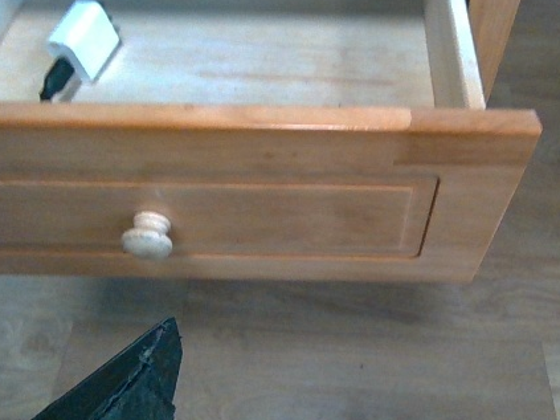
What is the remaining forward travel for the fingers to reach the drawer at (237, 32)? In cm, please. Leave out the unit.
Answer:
35.3
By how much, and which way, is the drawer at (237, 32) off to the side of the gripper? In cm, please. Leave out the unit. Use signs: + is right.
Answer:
-9.5
